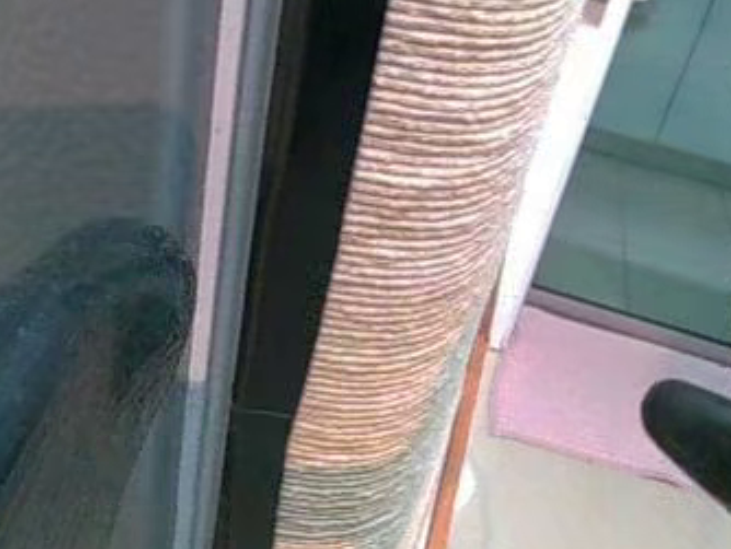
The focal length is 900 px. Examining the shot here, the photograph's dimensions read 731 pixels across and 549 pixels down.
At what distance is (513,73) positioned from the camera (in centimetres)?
10.7

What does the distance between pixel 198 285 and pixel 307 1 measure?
42mm

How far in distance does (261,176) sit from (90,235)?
25 millimetres

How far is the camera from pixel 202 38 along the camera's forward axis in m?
0.106

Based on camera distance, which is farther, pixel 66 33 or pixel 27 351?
pixel 66 33

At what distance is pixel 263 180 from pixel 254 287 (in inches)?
0.70

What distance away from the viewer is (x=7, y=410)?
6.5cm

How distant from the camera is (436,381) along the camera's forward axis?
14.3cm

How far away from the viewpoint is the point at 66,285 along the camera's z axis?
7.7cm

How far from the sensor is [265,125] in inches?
4.26

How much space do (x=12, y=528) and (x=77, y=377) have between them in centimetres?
1.3

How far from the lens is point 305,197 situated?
0.372 feet

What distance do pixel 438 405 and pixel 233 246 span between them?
1.98 inches

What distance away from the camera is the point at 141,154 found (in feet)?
0.376

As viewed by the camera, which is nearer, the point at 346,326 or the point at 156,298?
the point at 156,298

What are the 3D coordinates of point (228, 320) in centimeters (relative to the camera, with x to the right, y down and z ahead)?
(-1.9, 0.6, 12.8)

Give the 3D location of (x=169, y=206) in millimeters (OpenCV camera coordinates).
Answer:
(-26, -9, 118)

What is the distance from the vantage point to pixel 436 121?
10.7 cm

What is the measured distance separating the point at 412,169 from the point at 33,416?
5.9 cm

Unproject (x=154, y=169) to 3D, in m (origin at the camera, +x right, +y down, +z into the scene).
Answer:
(-0.027, -0.014, 0.115)
